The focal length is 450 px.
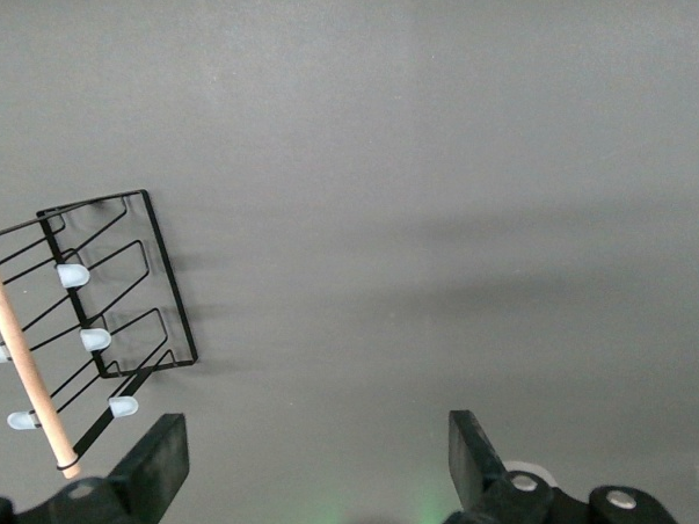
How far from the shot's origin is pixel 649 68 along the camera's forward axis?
461 mm

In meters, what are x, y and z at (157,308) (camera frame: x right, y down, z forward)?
(-0.240, 0.059, 0.557)

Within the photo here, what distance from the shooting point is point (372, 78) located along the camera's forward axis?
18.56 inches

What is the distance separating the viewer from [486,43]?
1.505ft

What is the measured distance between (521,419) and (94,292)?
1.869 ft

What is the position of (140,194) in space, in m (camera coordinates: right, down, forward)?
(-0.240, -0.078, 0.515)

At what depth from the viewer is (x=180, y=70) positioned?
1.560 feet

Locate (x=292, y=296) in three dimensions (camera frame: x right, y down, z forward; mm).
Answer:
(-69, 42, 546)

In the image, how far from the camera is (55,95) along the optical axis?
1.598 feet

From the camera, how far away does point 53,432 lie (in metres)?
0.409

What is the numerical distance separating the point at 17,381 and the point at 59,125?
35.3 centimetres

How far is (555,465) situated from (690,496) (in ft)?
0.634

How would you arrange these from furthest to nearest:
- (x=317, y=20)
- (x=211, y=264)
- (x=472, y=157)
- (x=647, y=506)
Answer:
(x=211, y=264), (x=472, y=157), (x=317, y=20), (x=647, y=506)

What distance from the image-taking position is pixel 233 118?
488 mm

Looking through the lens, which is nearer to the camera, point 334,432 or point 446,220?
point 446,220

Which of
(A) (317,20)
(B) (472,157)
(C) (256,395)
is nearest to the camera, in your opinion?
(A) (317,20)

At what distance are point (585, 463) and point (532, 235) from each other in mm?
335

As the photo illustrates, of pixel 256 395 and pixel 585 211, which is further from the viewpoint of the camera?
pixel 256 395

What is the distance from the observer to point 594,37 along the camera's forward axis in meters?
0.454

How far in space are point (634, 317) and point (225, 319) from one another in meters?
0.499

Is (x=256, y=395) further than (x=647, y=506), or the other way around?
(x=256, y=395)

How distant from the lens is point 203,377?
58.3 centimetres

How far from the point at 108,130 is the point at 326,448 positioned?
18.83 inches
